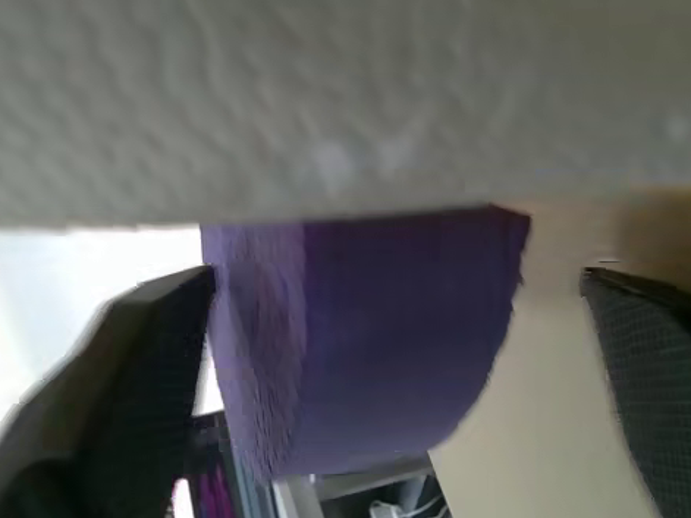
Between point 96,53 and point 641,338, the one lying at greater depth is point 641,338.
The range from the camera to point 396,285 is 7.0 cm.
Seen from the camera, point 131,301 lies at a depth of 7.9 cm.
